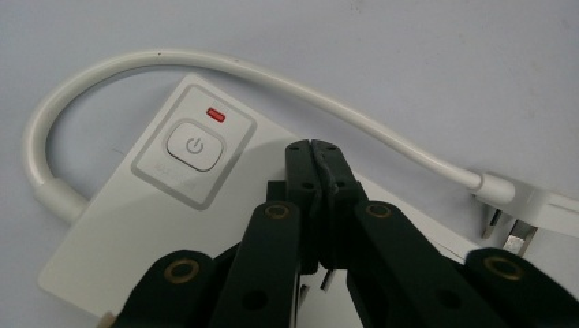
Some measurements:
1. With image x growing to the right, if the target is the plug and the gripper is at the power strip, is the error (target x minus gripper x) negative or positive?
positive
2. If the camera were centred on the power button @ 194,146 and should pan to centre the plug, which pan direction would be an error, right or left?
left
